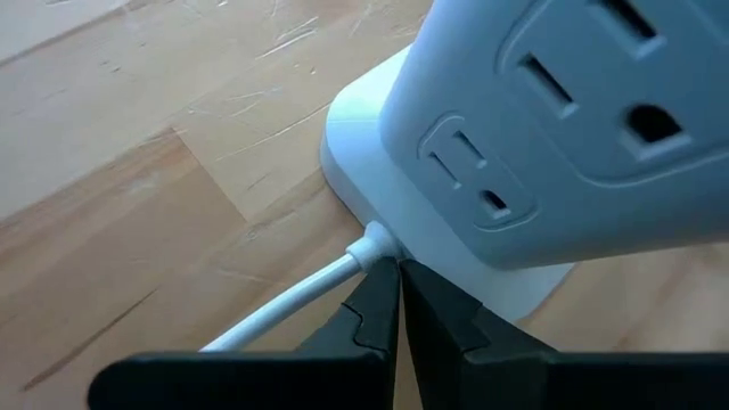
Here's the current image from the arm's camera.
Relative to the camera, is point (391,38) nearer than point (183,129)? no
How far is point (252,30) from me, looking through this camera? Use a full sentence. The camera is separated from point (252,30) by 13.3 centimetres.
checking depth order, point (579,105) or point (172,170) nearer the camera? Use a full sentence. For point (579,105) versus point (172,170), closer to the camera is point (579,105).
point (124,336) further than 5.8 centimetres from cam yes
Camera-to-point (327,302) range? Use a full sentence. Point (327,302) has a depth from the camera of 11.5 centimetres.
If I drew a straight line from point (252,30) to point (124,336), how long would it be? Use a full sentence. As the crow flies, point (252,30) to point (124,336) is 10.8 centimetres.
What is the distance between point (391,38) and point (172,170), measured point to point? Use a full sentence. The direct distance between point (391,38) and point (172,170) works out to 9.4 centimetres.
